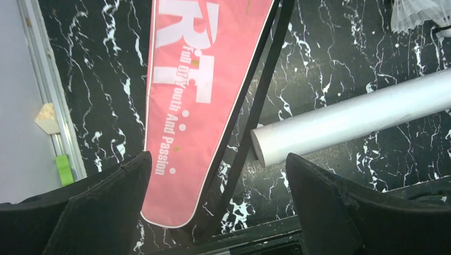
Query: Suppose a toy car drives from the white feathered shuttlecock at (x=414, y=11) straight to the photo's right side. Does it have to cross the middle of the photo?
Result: No.
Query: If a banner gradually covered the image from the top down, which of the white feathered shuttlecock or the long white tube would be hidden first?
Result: The white feathered shuttlecock.
